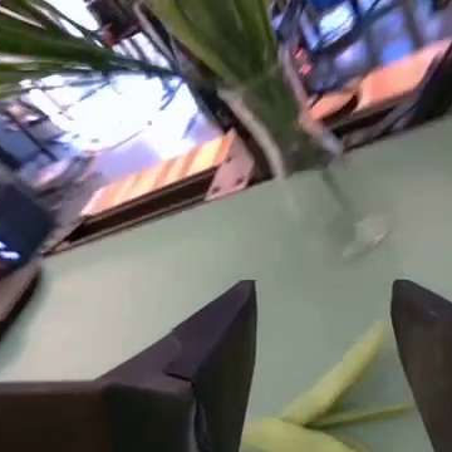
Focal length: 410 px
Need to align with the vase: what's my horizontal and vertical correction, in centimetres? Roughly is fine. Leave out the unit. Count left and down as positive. (+0, -2)
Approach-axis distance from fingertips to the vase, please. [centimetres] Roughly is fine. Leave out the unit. 16
